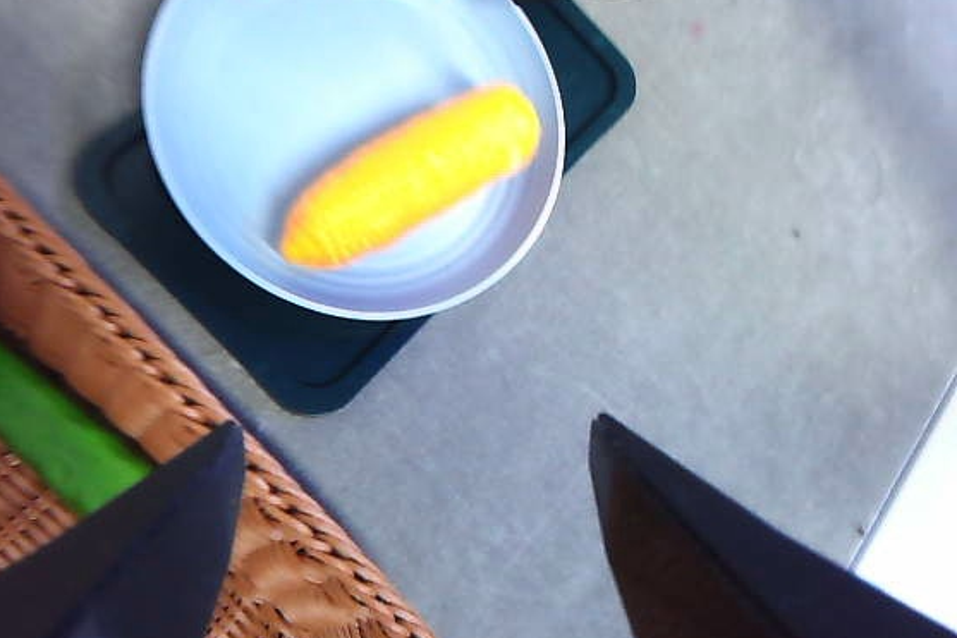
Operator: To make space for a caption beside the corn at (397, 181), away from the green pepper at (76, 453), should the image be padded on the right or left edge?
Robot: Right
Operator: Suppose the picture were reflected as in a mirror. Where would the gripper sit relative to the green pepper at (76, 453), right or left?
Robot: Left
